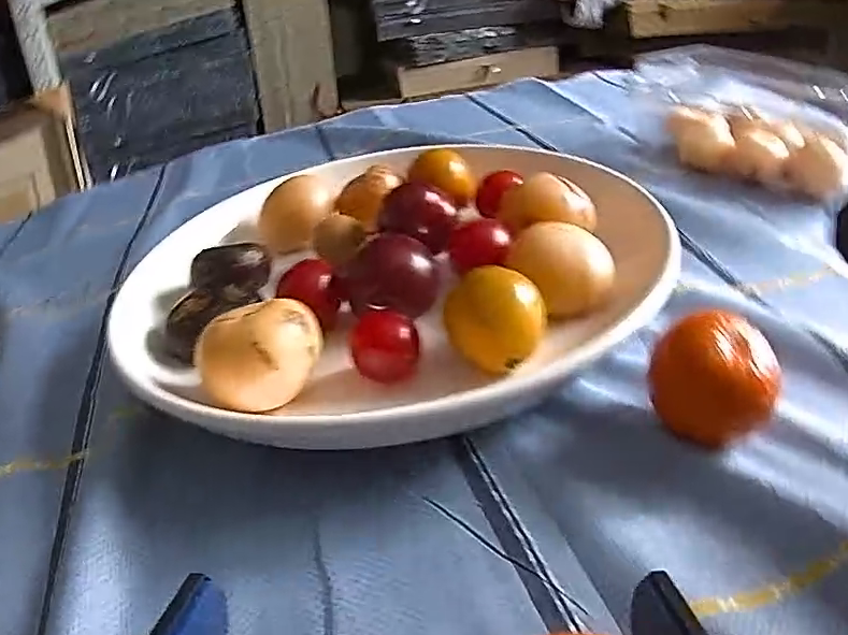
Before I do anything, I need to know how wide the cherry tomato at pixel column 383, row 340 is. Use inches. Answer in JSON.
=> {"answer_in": 1.0}
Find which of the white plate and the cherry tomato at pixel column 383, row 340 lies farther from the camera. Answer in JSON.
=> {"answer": "cherry tomato"}
